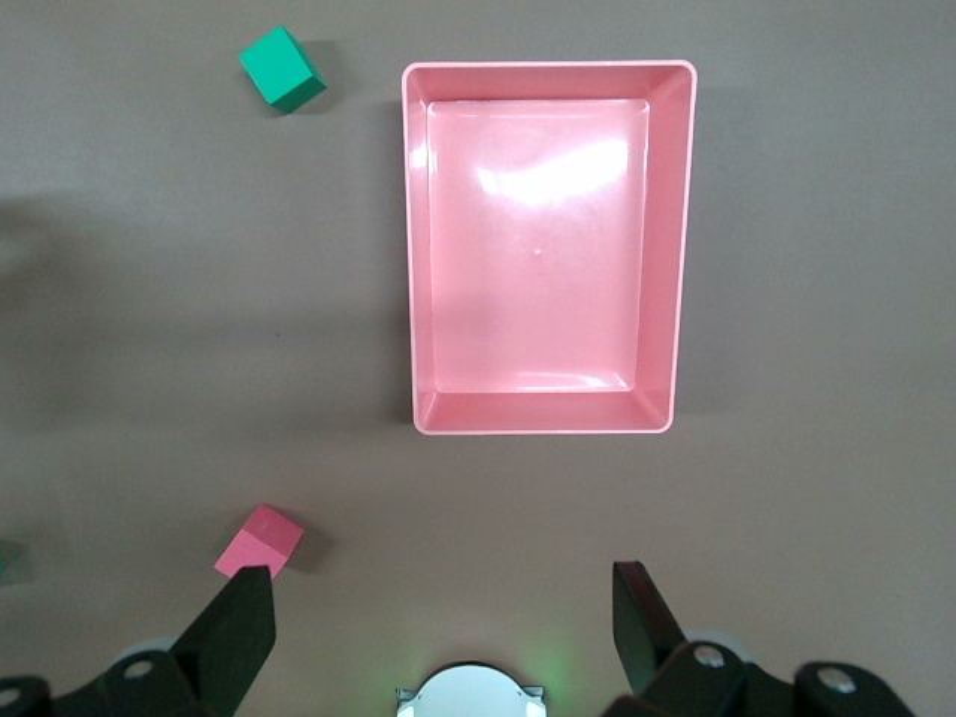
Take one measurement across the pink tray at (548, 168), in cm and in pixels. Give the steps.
Actual span ≈ 32.2 cm
Edge pixels: (549, 64), (552, 433)
Apparent span = √((552 - 549)² + (433 - 64)²) = 369 px
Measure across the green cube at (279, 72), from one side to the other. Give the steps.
Actual span ≈ 5.1 cm
Edge pixels: (258, 87), (305, 55)
Apparent span = √((305 - 258)² + (87 - 55)²) = 57 px
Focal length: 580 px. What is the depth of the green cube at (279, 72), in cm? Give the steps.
Distance from the camera = focal length · actual span / apparent span = 580 · 5.1 / 57 = 51.9 cm
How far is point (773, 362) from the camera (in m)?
0.624
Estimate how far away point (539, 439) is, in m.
0.648
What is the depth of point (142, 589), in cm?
69.6
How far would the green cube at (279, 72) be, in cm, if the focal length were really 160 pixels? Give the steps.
Distance from the camera = focal length · actual span / apparent span = 160 · 5.1 / 57 = 14.3 cm
